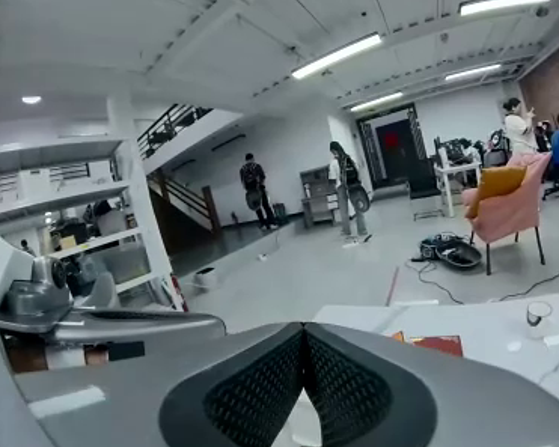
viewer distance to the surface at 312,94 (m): 4.29
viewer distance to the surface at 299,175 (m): 5.00
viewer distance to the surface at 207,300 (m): 2.53
